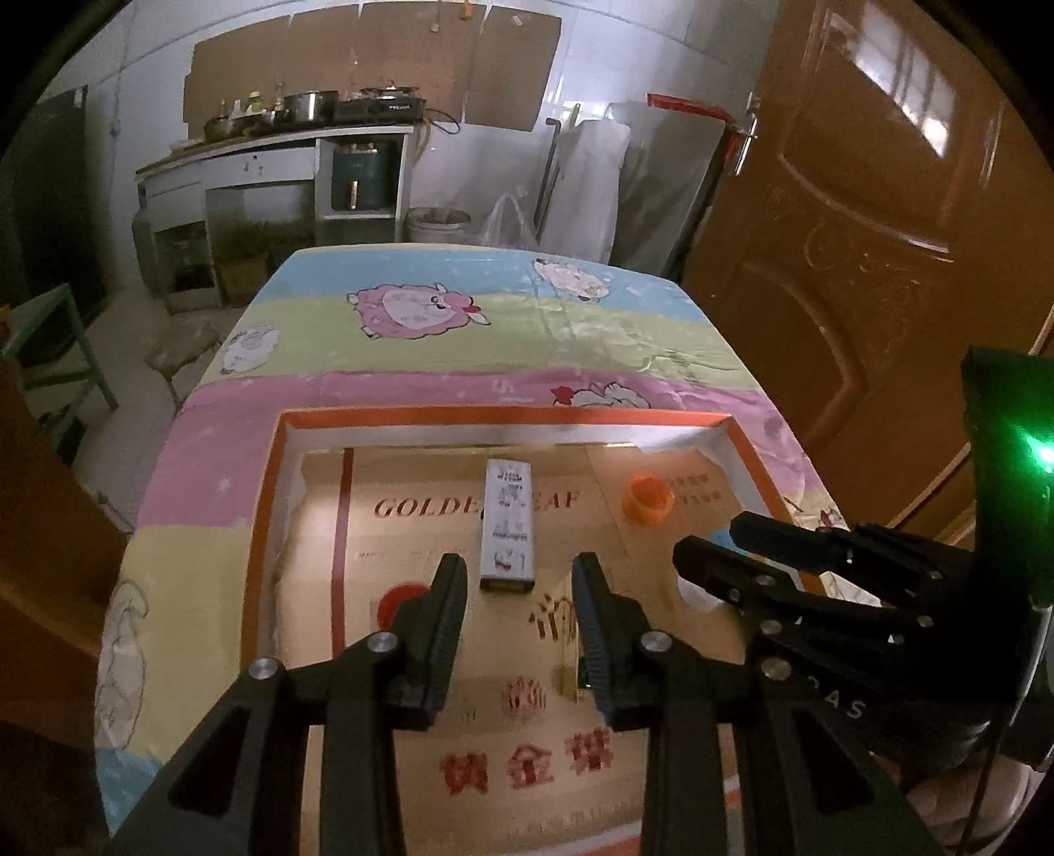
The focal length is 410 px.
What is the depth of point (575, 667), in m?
0.17
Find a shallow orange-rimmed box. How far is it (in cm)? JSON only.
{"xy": [278, 461], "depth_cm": 18.3}
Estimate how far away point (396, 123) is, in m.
0.97
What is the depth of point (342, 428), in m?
0.21
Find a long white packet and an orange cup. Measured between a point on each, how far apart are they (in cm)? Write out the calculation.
Long white packet: at (508, 524), depth ~ 19.5 cm
Orange cup: at (648, 500), depth ~ 23.0 cm
Gap in the image plane ~ 8.1 cm
Depth gap = 23.0 - 19.5 = 3.5 cm
Total distance = sqrt(gap in the image plane**2 + depth gap**2) = sqrt(8.1**2 + 3.5**2) = 8.8 cm
